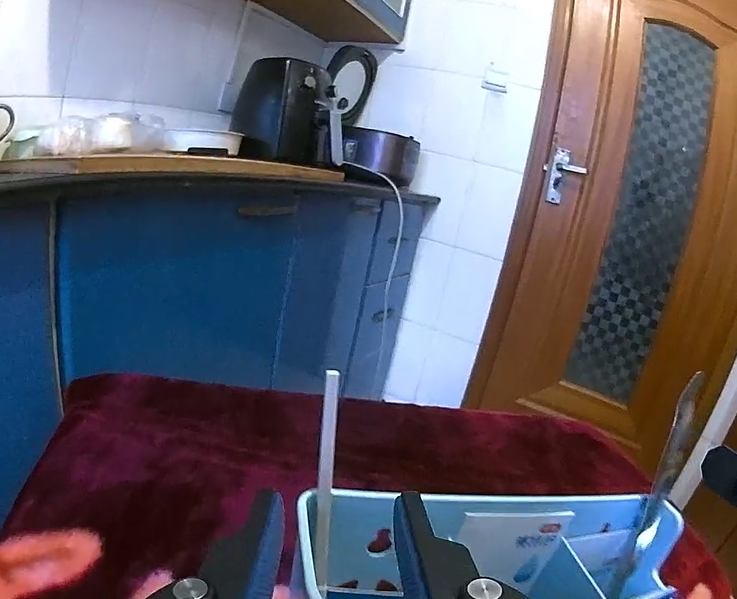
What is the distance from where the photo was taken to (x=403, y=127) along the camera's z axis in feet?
4.905

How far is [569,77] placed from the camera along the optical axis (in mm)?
1225

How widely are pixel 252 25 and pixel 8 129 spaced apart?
2.702ft

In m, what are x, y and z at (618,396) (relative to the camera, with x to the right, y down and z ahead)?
(0.847, 0.288, 1.340)

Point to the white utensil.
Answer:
(328, 471)

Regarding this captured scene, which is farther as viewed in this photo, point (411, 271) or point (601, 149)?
point (411, 271)

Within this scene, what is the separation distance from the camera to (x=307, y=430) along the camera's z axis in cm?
38.0

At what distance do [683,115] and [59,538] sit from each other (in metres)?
1.671

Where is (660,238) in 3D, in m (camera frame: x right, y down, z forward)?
(0.909, -0.232, 1.213)

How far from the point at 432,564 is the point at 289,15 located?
1.534 meters

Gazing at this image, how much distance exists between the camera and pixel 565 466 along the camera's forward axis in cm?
40.2

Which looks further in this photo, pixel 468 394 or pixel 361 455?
pixel 468 394

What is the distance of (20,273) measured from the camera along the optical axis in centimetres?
36.3

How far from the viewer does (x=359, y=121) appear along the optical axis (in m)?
1.550

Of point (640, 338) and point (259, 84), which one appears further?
point (640, 338)

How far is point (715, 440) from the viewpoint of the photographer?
3.727 feet

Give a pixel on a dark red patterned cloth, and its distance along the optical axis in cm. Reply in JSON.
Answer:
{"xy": [177, 463], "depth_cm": 29.5}

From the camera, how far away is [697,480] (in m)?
1.156

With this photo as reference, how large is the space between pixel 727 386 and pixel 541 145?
38.98 inches
